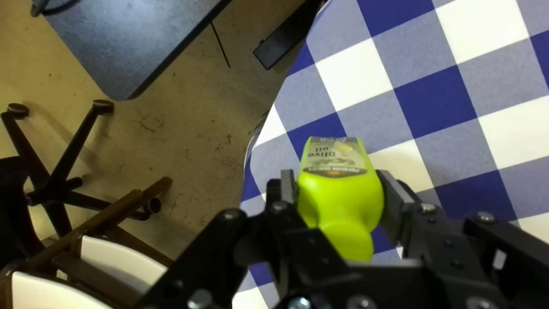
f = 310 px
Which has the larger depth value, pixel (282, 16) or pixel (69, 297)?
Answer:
Pixel (282, 16)
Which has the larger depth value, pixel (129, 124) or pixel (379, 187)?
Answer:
Pixel (129, 124)
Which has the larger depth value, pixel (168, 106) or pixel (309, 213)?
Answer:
Pixel (168, 106)
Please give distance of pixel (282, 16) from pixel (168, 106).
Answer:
About 0.466 m
